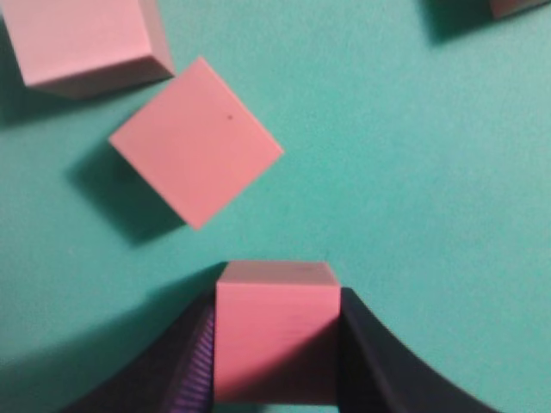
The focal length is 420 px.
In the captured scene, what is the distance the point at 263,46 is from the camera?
128mm

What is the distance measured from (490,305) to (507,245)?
0.021m

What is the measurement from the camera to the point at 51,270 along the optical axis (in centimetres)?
13.2

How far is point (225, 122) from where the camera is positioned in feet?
0.332

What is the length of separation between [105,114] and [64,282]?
0.054m

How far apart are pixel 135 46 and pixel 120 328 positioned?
0.087 m

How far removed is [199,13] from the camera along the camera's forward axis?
127 millimetres

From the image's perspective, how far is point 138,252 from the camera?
0.133m

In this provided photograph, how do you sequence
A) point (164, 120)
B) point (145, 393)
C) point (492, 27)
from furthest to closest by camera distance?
point (492, 27), point (164, 120), point (145, 393)

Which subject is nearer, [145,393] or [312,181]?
[145,393]

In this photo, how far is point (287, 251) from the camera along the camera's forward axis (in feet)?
0.445

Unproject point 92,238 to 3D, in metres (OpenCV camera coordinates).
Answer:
(-0.057, 0.015, 0.132)

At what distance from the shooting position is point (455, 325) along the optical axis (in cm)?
14.1

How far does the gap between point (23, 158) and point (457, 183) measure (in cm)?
13.4

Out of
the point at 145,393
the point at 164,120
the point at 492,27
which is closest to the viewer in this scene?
the point at 145,393

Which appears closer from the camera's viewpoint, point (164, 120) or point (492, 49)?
point (164, 120)

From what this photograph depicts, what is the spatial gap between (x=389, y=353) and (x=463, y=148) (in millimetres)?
78

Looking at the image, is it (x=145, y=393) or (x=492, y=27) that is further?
(x=492, y=27)

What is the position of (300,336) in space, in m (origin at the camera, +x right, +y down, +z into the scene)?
(0.006, 0.036, 0.105)

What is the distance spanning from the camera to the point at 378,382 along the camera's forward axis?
75 millimetres

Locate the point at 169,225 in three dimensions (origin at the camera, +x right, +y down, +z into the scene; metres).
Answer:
(-0.034, 0.011, 0.133)

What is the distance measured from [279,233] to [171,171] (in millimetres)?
46

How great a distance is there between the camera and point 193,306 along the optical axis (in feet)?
0.334
